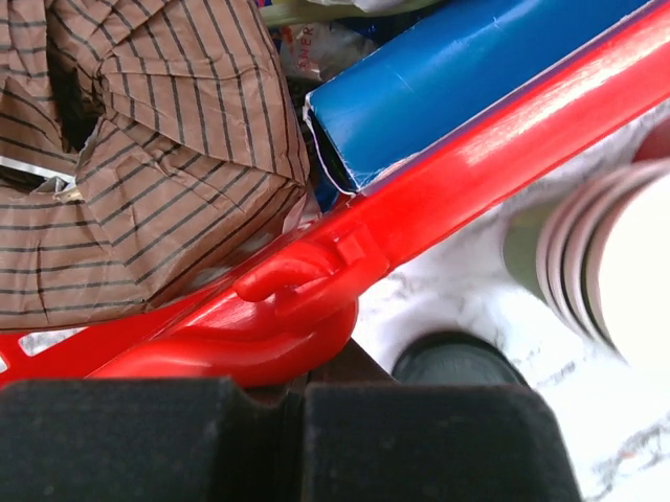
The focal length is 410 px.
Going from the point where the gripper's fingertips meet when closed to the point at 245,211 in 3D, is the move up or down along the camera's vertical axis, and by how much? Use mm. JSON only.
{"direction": "up", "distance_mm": 29}

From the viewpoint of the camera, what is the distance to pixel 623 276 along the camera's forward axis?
0.480ft

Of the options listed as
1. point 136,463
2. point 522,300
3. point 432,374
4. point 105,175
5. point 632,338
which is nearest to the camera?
point 136,463

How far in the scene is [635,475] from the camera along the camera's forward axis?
0.31m

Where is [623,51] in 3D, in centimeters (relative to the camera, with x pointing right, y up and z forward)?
(5.0, 3.6, 7.2)

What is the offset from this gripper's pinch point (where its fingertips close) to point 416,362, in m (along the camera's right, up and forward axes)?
(0.057, -0.051, 0.118)

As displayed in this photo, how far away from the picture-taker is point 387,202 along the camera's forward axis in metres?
0.08

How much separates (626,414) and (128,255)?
0.36 meters

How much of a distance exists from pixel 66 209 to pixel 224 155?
42mm

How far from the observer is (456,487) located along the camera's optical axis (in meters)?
0.03

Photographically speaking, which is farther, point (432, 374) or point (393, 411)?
point (432, 374)

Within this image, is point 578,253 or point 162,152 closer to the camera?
point 162,152

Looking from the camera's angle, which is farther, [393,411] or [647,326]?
[647,326]

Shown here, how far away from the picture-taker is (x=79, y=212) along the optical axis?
0.10 m

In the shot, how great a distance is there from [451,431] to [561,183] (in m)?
0.31

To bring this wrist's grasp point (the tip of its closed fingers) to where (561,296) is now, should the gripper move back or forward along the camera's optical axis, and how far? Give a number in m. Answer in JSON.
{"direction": "forward", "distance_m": 0.027}

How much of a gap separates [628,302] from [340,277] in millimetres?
130

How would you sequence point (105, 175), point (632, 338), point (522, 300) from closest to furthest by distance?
point (105, 175) < point (632, 338) < point (522, 300)

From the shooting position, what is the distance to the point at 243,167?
0.314 feet

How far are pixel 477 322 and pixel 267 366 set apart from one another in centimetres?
26.2

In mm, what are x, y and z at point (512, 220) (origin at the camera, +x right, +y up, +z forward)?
(127, 26, 296)

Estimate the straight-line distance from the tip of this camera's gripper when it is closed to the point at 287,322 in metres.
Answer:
0.07

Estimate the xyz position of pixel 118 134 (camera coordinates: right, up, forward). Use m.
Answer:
(-0.050, 0.028, 0.093)

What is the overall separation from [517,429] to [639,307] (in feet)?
0.50

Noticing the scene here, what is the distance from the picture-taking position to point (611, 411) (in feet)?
1.00

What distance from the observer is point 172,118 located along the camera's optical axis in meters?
0.09

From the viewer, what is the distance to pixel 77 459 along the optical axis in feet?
0.10
